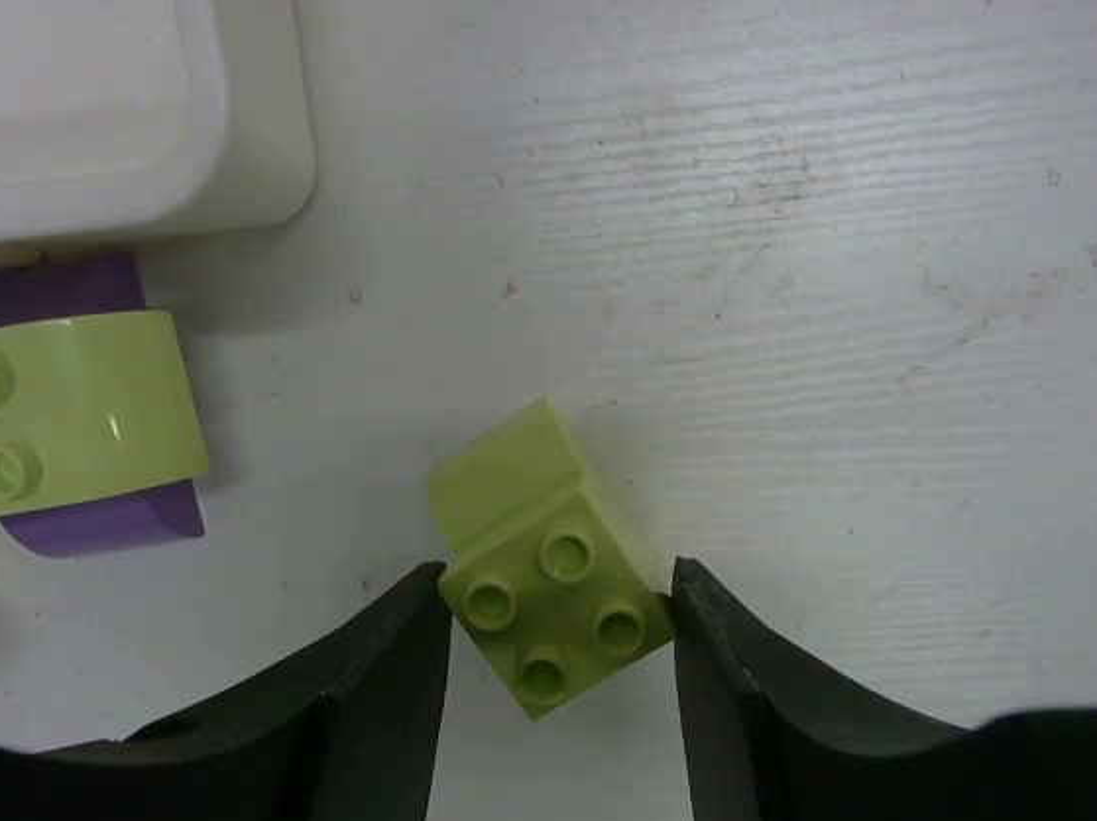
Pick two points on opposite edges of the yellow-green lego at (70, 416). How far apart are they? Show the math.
Real size ≈ 3.1 cm
Edge pixels: (55, 321), (84, 499)
Size in the image = √((84 − 55)² + (499 − 321)²) = 180 px
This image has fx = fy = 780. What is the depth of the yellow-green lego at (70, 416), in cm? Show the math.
Depth = focal length × real size / size in the image = 780 × 3.1 / 180 = 13.4 cm
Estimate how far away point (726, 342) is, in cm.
16.4
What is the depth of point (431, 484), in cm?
15.8
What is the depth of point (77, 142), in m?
0.156
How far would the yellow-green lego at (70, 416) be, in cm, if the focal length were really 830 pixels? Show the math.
Depth = focal length × real size / size in the image = 830 × 3.1 / 180 = 14.3 cm
